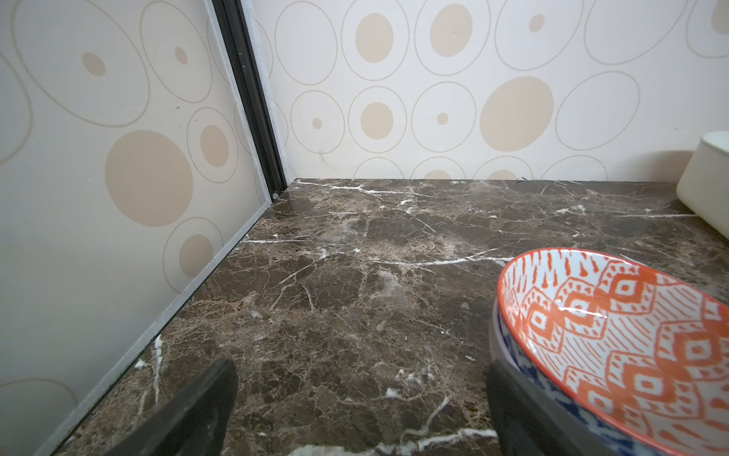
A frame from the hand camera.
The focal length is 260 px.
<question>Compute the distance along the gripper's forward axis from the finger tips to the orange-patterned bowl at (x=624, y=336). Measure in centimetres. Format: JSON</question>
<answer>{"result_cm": 6}</answer>
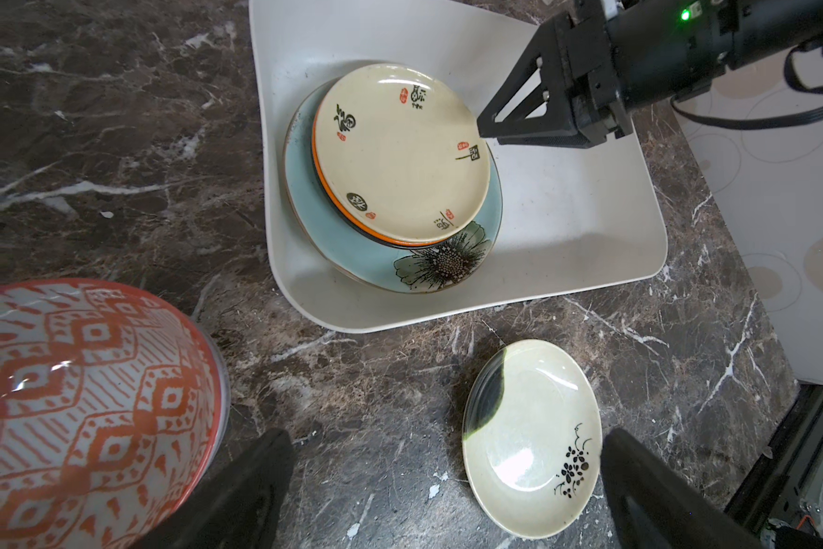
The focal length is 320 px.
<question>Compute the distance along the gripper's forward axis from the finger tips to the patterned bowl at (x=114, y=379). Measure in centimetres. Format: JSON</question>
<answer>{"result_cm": 7}</answer>
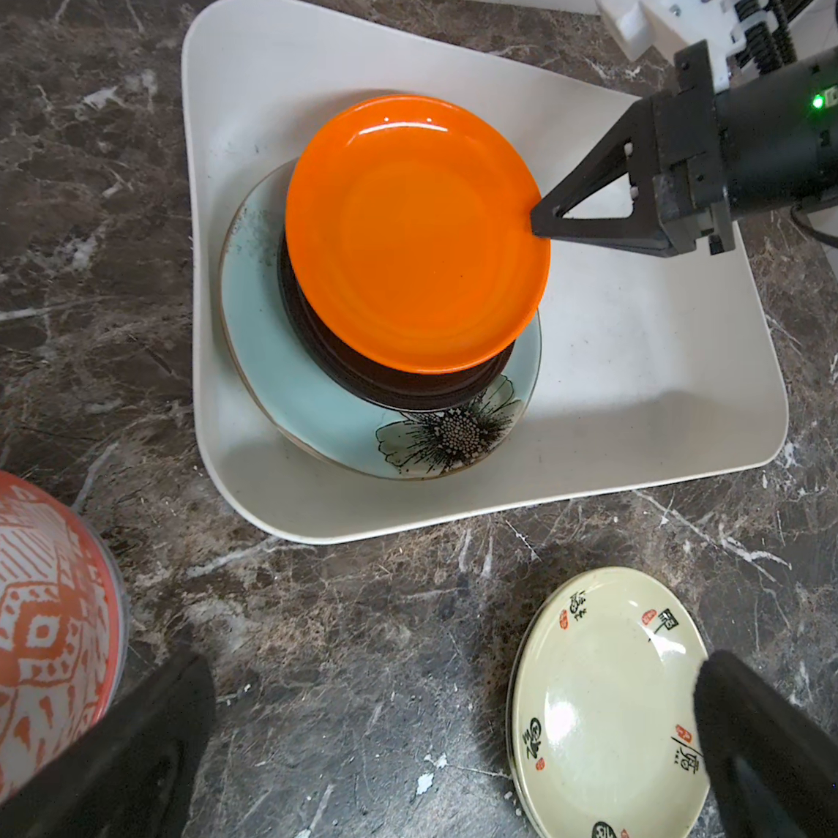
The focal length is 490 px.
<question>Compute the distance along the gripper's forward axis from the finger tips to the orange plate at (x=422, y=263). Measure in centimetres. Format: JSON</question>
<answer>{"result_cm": 23}</answer>
